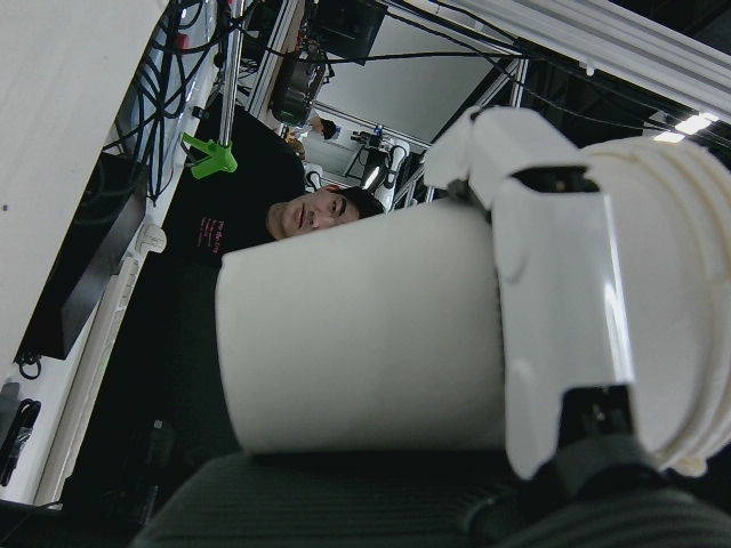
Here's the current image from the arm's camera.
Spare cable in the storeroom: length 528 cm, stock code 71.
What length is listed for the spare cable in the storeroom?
528 cm

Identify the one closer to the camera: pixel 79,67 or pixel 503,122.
pixel 503,122

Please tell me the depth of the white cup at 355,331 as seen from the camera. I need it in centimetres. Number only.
10.9

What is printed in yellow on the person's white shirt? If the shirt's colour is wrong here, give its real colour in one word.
Black

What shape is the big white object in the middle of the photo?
It is roughly a cylinder.

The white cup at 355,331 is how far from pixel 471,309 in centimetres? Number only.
2.4

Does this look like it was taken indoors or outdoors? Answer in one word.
Indoors

